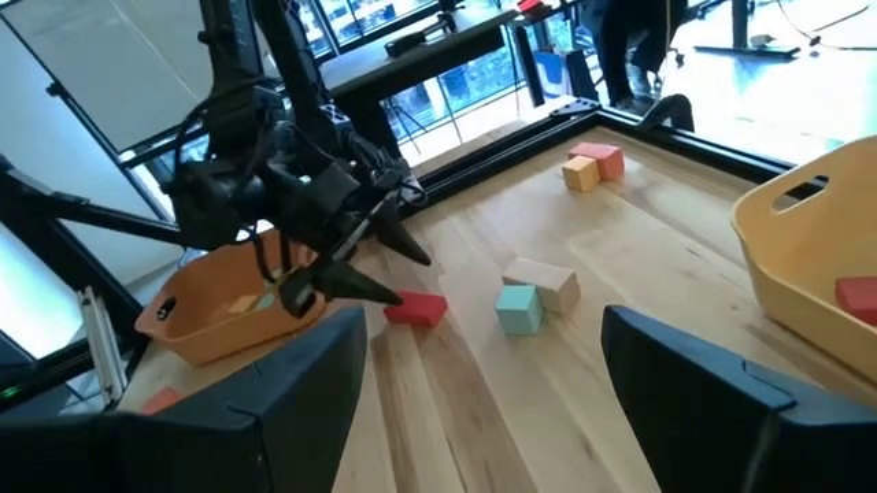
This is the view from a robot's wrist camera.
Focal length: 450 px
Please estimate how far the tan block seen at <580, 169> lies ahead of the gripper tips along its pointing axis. 418 mm
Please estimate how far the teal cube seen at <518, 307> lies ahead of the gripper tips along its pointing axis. 227 mm
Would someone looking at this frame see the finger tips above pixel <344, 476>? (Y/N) Y
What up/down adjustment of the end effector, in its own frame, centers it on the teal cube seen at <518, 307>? 118 mm down
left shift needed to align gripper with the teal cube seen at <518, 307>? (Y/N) N
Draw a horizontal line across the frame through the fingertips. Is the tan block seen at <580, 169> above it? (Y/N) Y
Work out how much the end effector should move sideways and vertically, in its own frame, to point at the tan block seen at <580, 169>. 142 mm right / 41 mm down
